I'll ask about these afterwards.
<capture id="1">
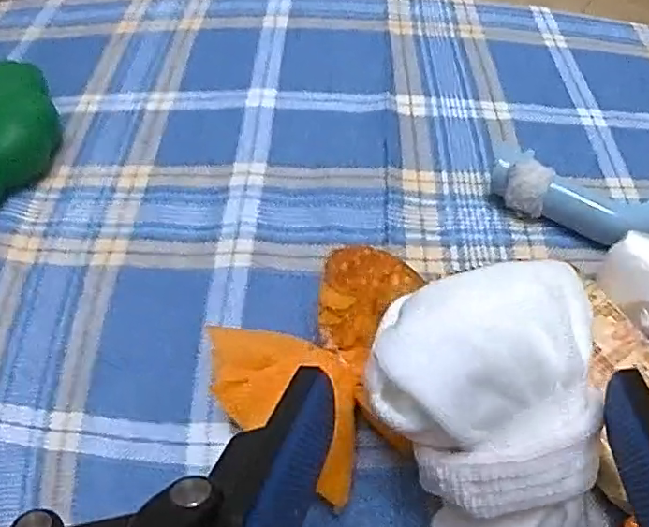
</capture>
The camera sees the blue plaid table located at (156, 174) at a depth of 0.223 m.
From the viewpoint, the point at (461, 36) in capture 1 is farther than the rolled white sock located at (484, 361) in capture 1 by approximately 0.174 m.
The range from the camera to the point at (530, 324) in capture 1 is 0.109 m.
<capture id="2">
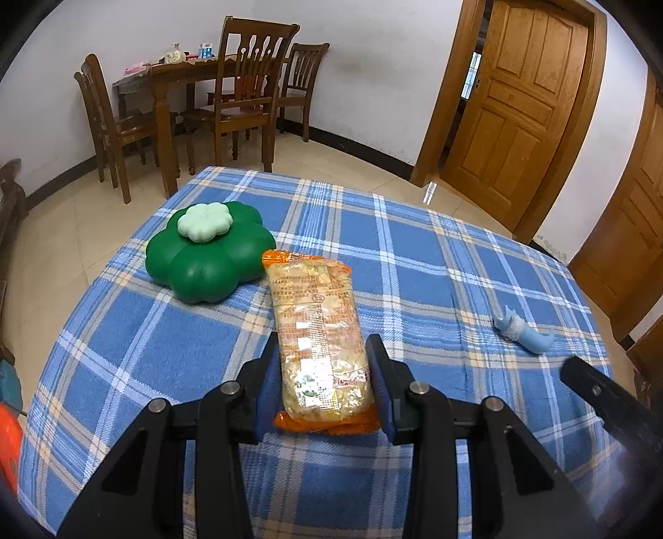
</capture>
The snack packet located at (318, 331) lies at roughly 0.113 m from the camera.
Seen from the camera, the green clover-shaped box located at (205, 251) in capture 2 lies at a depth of 0.145 m.
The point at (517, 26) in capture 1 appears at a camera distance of 0.290 m.
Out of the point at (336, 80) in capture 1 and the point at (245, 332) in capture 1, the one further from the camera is the point at (336, 80) in capture 1.
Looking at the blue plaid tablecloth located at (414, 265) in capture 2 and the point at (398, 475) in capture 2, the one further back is the blue plaid tablecloth located at (414, 265) in capture 2.
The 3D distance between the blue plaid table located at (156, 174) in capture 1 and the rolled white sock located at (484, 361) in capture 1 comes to 0.161 m.
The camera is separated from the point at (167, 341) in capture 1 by 0.180 m.
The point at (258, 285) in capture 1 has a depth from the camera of 0.191 m.
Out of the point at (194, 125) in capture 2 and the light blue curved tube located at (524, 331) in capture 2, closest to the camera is the light blue curved tube located at (524, 331) in capture 2.
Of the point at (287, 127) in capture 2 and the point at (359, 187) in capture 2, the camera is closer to the point at (359, 187) in capture 2.
